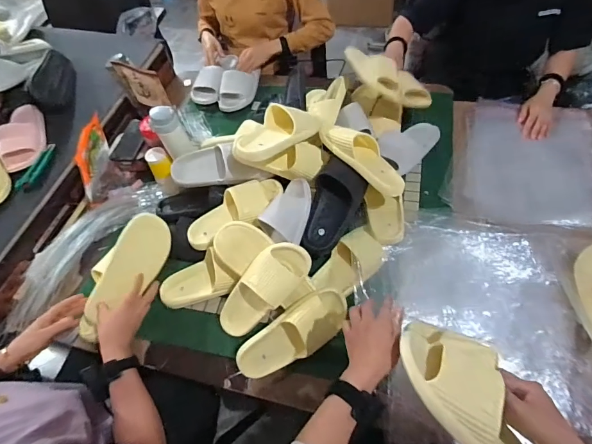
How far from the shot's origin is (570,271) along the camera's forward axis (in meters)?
0.704

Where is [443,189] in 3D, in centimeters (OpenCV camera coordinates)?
(35.8, -7.8, 87.9)

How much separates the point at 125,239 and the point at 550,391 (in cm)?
86.4

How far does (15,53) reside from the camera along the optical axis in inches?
41.09

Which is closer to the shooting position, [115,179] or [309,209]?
[309,209]

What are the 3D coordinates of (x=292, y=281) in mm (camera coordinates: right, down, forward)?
(-5, 115, 721)

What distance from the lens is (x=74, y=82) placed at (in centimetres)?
114.5

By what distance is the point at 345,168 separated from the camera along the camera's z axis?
2.719ft

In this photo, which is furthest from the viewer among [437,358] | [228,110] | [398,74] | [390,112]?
[228,110]

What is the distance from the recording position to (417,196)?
2.927 feet

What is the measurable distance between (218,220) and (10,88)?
0.724 metres

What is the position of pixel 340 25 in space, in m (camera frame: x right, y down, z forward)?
(0.252, -1.093, 2.016)

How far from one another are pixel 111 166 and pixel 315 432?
33.95 inches

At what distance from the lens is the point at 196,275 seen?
86.6 cm

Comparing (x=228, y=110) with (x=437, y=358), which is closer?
(x=437, y=358)

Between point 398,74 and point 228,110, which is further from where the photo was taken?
point 228,110

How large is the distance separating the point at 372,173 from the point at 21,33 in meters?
1.213

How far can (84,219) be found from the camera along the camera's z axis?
98.5 centimetres

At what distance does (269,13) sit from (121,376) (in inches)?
42.81

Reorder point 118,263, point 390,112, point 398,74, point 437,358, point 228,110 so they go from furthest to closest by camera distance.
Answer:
point 228,110 > point 390,112 > point 398,74 > point 118,263 > point 437,358

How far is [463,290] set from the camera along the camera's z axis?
29.82 inches

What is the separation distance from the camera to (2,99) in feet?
3.413

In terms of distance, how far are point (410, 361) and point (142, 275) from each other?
57.8 cm
